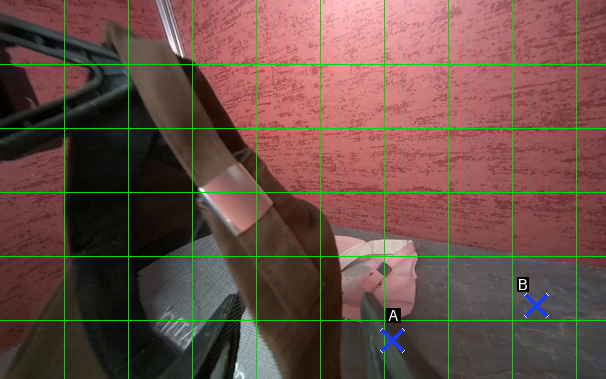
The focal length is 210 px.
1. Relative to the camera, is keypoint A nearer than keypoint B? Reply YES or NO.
YES
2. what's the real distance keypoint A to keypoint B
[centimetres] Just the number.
49
